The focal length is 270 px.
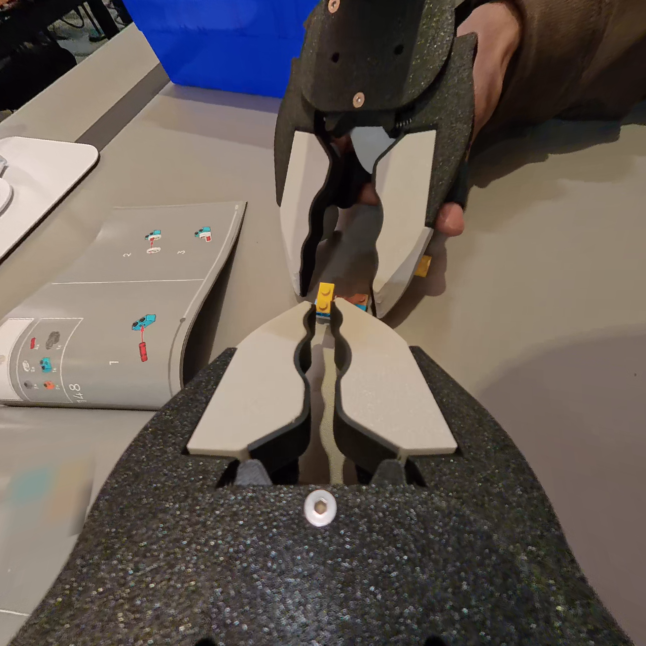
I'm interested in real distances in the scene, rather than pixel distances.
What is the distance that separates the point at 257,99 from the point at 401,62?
0.872 ft

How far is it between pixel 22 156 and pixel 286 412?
449 millimetres

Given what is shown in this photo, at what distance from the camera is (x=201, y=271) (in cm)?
19.0

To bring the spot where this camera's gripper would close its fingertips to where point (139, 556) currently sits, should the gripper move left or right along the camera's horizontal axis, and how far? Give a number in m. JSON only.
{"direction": "left", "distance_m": 0.029}

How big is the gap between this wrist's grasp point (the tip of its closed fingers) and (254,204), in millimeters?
144

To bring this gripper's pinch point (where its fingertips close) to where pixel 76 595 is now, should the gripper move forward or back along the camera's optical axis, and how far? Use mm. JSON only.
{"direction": "back", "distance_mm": 101}

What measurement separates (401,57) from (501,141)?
0.179 meters

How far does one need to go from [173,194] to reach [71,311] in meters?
0.140

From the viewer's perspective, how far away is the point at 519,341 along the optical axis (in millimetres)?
161

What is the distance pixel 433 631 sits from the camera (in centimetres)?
3.7

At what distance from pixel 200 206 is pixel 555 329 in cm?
28.1

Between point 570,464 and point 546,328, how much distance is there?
0.074 meters

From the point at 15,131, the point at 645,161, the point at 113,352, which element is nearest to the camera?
the point at 113,352

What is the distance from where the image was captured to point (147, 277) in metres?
0.191

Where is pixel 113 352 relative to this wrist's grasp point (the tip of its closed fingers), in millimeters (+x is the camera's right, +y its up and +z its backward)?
(-116, -26, -7)

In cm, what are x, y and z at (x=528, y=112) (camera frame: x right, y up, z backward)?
(15.4, 15.8, -20.3)

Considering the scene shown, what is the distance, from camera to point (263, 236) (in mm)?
219

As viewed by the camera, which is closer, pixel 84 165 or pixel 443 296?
pixel 443 296

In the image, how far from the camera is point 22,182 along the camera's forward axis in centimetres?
27.8

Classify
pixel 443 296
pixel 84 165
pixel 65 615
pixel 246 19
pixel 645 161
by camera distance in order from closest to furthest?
1. pixel 65 615
2. pixel 443 296
3. pixel 645 161
4. pixel 246 19
5. pixel 84 165

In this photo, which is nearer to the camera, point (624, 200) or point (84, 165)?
point (624, 200)

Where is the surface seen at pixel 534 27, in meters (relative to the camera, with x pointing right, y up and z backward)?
(0.120, 0.169, -0.154)

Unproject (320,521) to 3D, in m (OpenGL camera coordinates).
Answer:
(0.000, -0.038, -0.052)

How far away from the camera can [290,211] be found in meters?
0.162

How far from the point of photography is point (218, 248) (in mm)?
206

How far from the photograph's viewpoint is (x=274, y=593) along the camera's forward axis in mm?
40

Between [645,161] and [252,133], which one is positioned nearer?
[645,161]
